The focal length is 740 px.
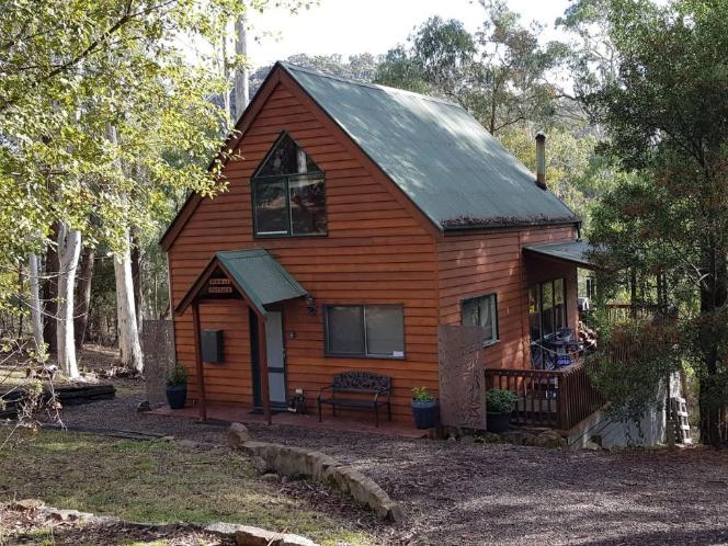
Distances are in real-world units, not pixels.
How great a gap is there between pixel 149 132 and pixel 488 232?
6.66 m

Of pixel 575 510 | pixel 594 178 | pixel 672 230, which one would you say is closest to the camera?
pixel 575 510

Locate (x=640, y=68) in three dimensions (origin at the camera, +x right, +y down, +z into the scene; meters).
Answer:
(4.90, -3.62, 13.04)

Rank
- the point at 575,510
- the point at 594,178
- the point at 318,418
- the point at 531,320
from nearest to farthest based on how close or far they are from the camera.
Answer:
the point at 575,510
the point at 318,418
the point at 531,320
the point at 594,178

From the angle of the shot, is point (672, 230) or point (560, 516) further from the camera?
point (672, 230)

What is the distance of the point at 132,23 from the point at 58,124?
67.4 inches

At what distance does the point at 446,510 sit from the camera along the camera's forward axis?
28.5 feet

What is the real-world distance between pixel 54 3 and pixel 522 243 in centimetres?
1073

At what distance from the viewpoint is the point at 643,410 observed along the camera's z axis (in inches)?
487

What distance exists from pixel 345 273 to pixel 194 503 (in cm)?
645

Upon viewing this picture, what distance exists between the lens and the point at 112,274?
32.3m

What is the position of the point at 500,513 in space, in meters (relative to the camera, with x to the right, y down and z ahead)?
(1.57, 2.77, 8.53)

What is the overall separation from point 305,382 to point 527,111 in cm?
2586

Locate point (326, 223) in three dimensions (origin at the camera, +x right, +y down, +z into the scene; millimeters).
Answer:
(-721, -957, 14333)

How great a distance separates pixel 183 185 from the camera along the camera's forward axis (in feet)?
42.6

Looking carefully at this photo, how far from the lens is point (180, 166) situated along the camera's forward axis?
1076 inches

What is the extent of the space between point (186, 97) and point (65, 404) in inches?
340

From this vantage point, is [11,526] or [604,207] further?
[604,207]

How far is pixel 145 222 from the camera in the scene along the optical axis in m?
13.1

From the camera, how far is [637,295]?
1455 centimetres

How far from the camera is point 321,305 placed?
1444cm

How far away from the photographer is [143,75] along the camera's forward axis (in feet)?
34.3
